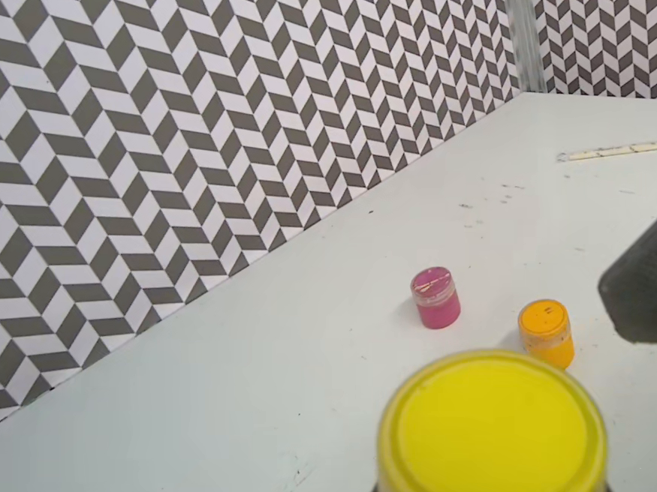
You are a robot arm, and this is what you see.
the surface at (90, 27) observed depth	50 centimeters
distance from camera to the surface at (82, 209)	54 centimeters
the surface at (152, 72) camera distance	53 centimeters
distance camera to the surface at (200, 350)	50 centimeters
the surface at (68, 271) vs the surface at (472, 425) closest	The surface at (472, 425)
depth of the surface at (352, 249)	54 centimeters
true distance the surface at (90, 27) to the surface at (352, 249)	30 centimeters
Distance (the surface at (472, 425), the surface at (68, 271))	54 centimeters
